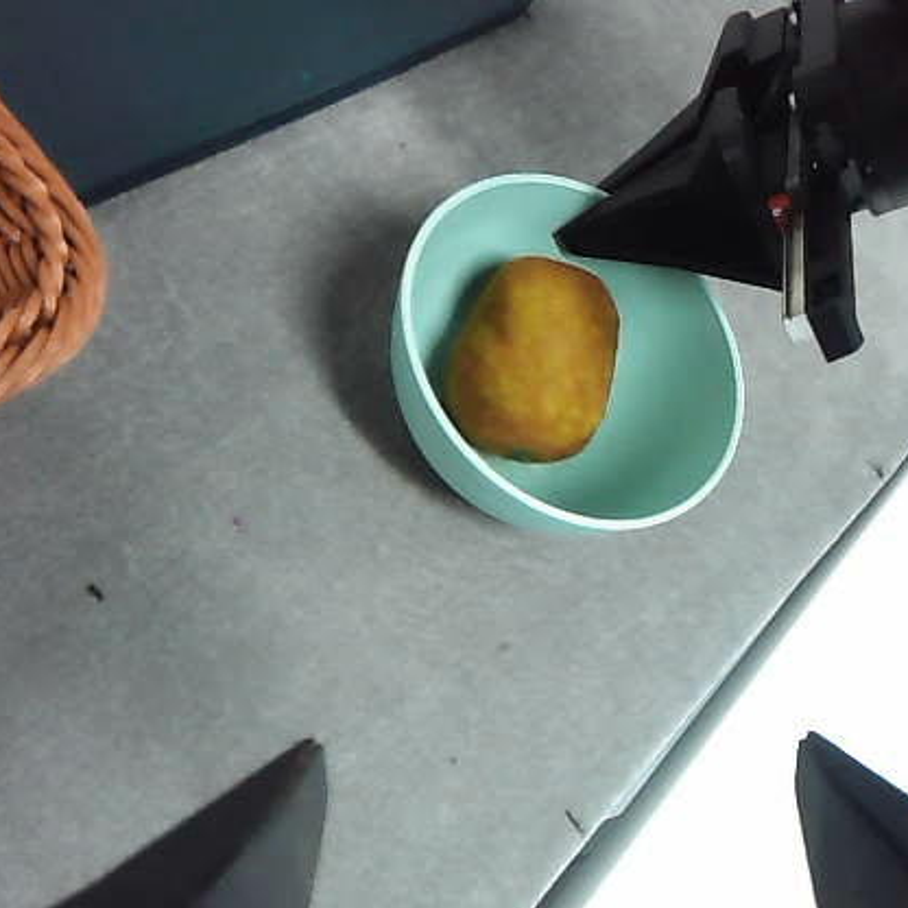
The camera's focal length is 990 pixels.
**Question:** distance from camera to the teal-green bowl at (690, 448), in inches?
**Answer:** About 13.1 inches

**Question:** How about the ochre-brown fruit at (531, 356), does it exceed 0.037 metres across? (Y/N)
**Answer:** Y

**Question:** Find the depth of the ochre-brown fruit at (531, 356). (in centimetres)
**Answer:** About 31.3 centimetres

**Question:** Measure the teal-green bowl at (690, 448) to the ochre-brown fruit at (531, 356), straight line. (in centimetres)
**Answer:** About 6.3 centimetres

